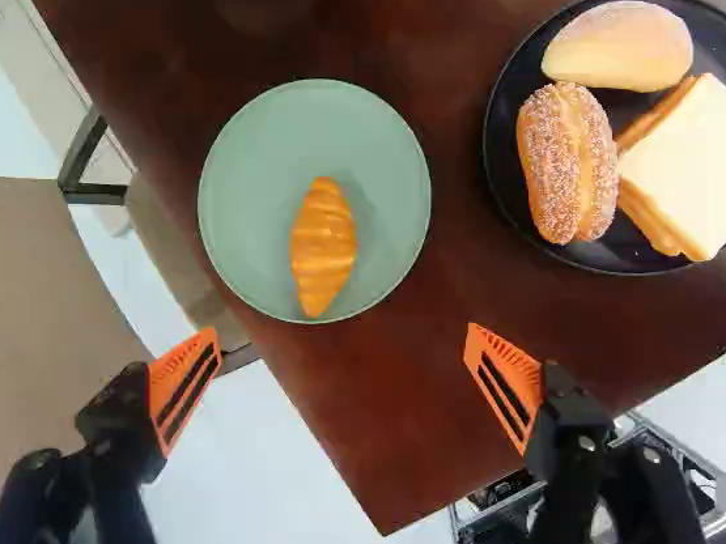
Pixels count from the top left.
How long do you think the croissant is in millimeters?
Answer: ~140 mm
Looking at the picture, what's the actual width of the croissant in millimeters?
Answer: ~67 mm
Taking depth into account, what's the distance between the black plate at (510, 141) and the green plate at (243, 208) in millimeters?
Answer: ~288 mm
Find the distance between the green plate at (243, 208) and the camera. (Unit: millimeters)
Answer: ~358 mm
